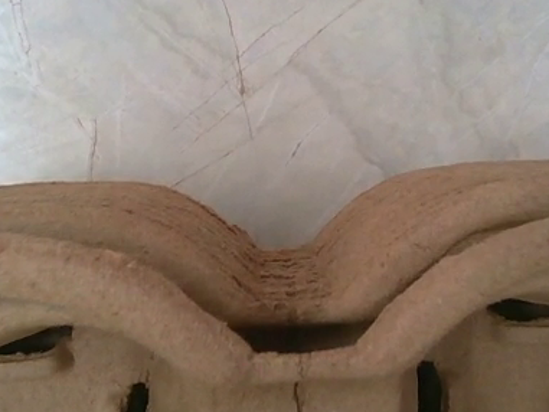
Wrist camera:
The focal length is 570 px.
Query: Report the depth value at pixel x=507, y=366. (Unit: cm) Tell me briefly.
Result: About 11.9 centimetres.
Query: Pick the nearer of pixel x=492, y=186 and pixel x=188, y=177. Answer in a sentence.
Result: It's pixel x=492, y=186.
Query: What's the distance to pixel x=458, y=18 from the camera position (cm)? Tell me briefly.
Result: 17.1 centimetres, roughly.
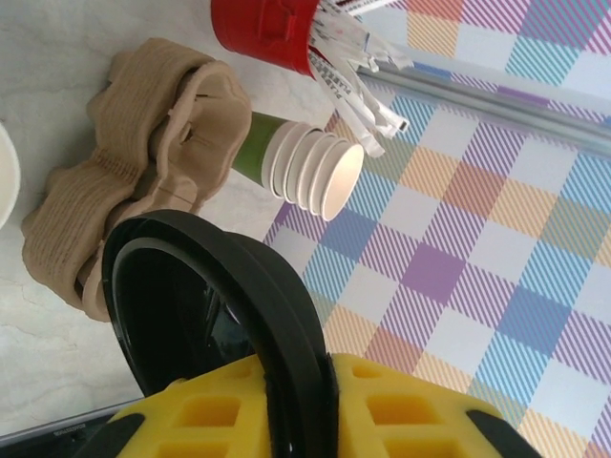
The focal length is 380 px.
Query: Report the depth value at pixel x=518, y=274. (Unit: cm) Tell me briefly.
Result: About 65.0 centimetres.
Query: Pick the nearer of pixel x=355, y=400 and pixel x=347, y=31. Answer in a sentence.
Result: It's pixel x=355, y=400.
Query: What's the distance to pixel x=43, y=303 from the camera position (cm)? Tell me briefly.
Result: 34.5 centimetres, roughly.
